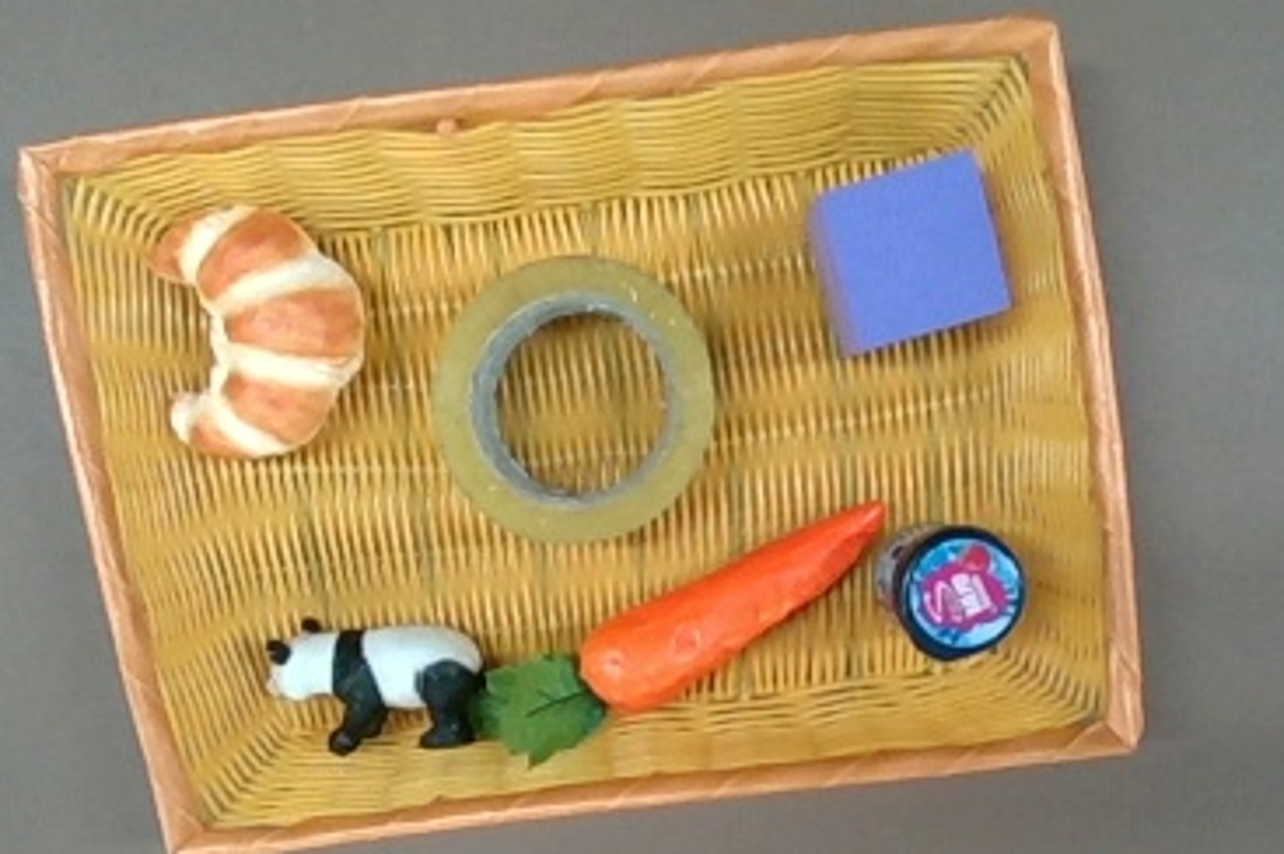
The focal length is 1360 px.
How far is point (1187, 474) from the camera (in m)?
0.584
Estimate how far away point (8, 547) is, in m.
0.582
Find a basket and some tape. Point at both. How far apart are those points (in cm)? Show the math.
Basket: at (676, 169), depth ≈ 54.9 cm
Tape: at (551, 292), depth ≈ 52.0 cm
Offset in the image plane ≈ 7.4 cm
Depth offset = 54.9 - 52.0 = 2.9 cm
Straight-line distance = √(offset in the image plane² + depth offset²) = √(7.4² + 2.9²) = 7.9 cm
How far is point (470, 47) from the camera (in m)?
0.557
